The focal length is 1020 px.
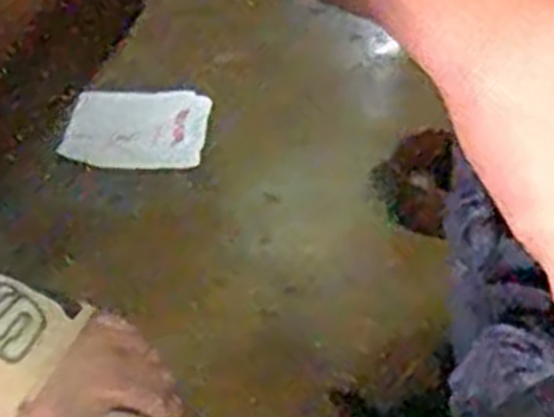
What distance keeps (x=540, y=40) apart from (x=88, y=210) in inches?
19.89

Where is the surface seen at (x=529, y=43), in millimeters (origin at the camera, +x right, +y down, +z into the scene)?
(71, -46, 293)

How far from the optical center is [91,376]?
562 mm

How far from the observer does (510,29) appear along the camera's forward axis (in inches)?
11.64

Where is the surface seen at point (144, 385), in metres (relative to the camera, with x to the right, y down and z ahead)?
(-0.074, 0.099, 0.571)

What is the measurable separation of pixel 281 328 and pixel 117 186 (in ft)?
0.639

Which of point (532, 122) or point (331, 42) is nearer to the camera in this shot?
point (532, 122)

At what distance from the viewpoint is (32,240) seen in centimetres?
71.5

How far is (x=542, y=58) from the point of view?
29.1cm

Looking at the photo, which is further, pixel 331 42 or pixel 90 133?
pixel 331 42

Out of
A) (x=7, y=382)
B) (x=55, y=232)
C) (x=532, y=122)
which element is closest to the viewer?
(x=532, y=122)

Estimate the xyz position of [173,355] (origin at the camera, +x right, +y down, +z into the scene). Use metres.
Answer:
(-0.064, 0.090, 0.629)

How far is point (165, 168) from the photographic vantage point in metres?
0.777

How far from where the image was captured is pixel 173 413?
1.874ft

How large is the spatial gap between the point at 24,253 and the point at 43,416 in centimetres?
18.4

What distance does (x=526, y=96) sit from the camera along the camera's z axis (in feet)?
0.961

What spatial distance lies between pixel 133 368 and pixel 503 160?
0.328 meters

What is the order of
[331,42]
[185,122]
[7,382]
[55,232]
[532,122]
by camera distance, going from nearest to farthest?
[532,122], [7,382], [55,232], [185,122], [331,42]

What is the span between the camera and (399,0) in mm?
314

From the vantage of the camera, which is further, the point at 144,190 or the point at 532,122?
the point at 144,190

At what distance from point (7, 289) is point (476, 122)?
13.73 inches

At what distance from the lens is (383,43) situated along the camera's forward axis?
963 mm

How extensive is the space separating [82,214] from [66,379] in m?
0.210
